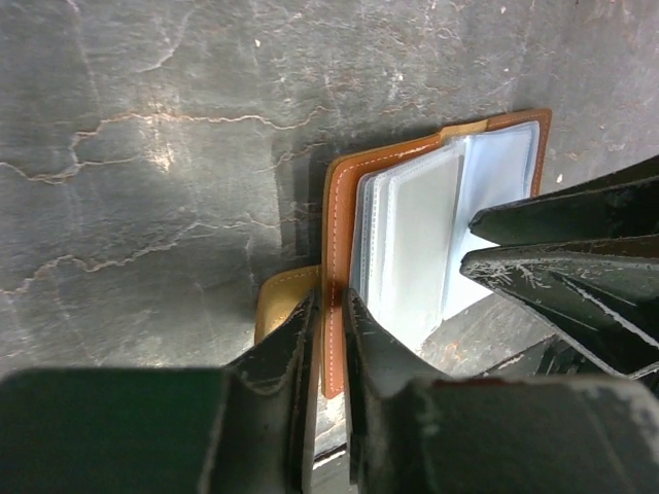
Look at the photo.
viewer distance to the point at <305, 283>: 5.8 inches.
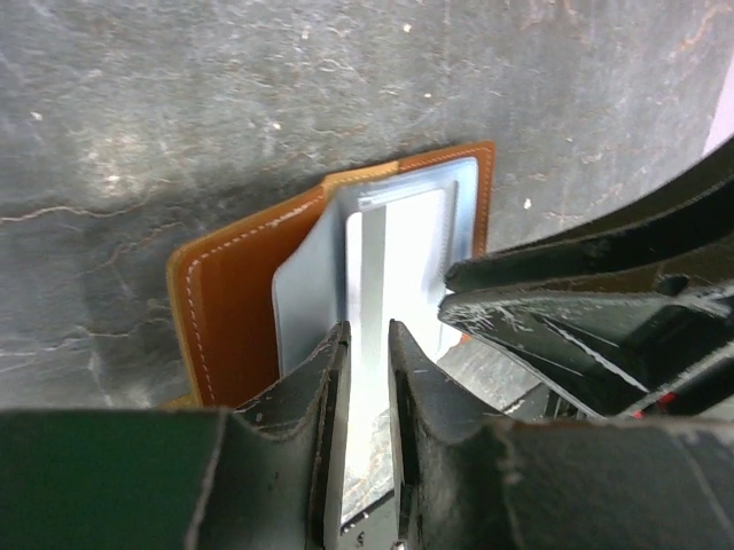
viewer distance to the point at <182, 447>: 1.3 inches.
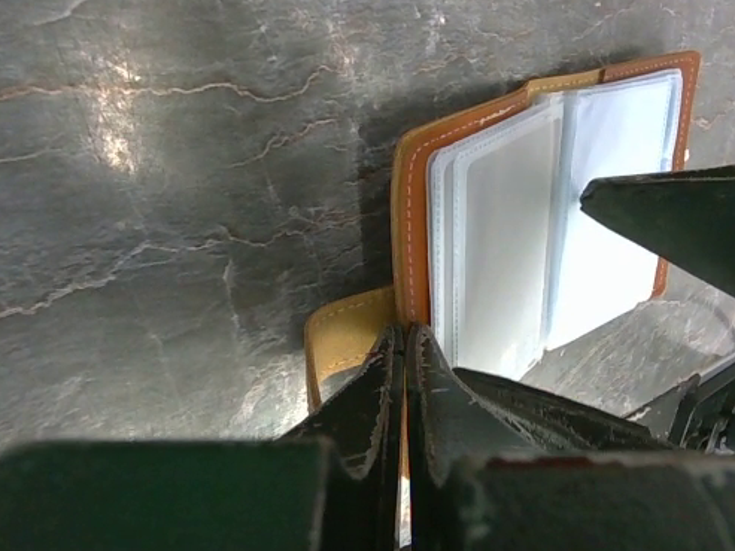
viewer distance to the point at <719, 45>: 9.6 inches.
